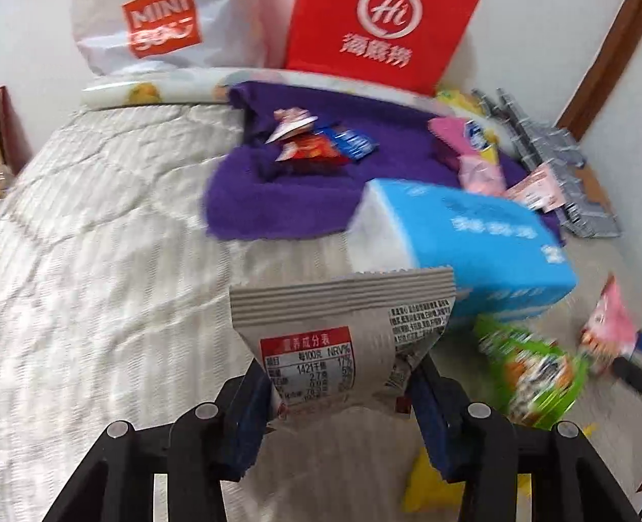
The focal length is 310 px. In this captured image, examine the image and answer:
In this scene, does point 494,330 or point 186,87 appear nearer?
point 494,330

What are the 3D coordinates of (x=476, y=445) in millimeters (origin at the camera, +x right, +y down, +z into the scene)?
(39, 47, 63)

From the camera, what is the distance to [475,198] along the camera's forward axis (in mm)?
193

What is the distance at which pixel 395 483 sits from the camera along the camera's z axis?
122 mm

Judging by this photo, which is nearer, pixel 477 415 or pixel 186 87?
pixel 477 415

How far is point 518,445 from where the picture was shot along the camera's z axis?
0.060 meters

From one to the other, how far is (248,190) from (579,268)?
381 mm

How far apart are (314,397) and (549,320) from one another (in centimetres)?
24.1

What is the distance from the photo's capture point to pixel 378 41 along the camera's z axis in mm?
342

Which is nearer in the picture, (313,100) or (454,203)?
(454,203)

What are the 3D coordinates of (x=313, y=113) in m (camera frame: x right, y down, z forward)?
(-0.010, -0.168, 0.329)

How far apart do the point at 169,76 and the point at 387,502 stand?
0.422m

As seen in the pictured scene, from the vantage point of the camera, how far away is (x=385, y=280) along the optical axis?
86 millimetres

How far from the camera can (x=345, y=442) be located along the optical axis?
0.132m

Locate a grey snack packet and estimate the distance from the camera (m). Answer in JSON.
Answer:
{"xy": [347, 341], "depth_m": 0.082}

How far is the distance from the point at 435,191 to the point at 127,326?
7.77 inches

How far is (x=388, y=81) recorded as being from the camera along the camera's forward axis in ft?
1.279

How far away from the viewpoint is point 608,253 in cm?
35.4

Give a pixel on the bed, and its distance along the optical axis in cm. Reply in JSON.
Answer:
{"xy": [92, 273], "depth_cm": 15.9}
